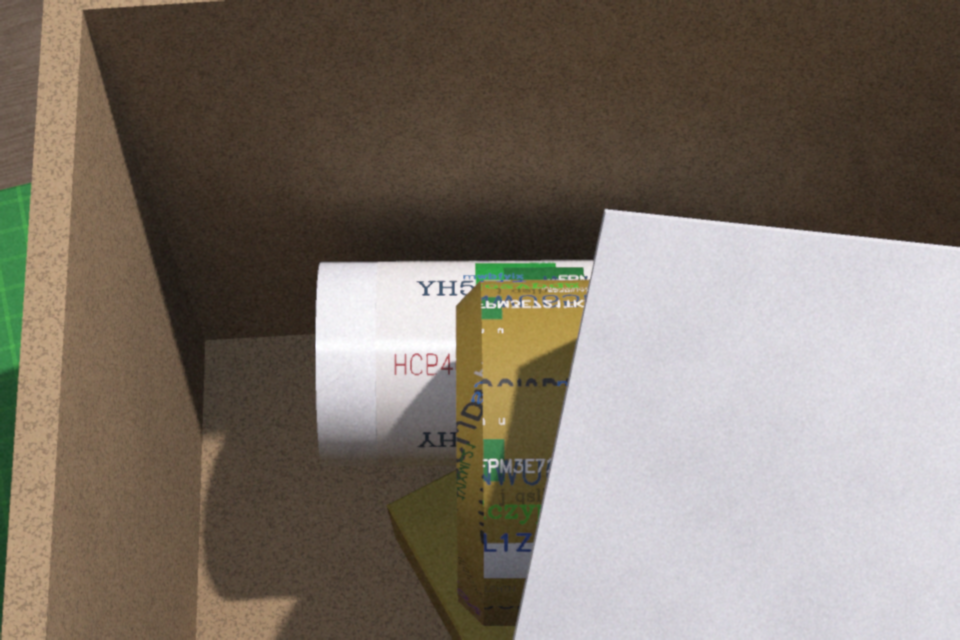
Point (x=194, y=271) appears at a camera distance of 76.1cm.
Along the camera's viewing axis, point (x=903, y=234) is 75.1cm out.
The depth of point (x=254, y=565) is 76.2cm.
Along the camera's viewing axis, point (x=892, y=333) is 55.4cm out.
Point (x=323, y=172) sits 71.6cm from the camera.
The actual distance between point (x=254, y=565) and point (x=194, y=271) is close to 8.2cm.
